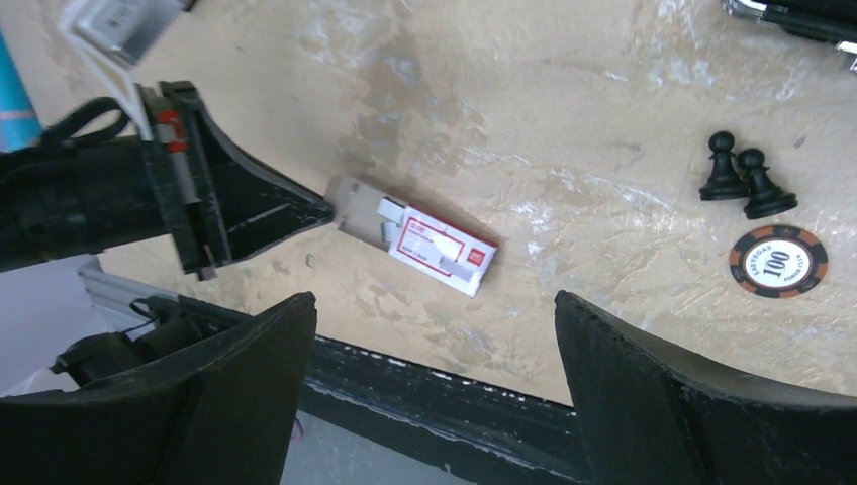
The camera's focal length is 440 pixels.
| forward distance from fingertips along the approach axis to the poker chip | 64 millimeters |
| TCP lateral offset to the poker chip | right 174 millimeters |
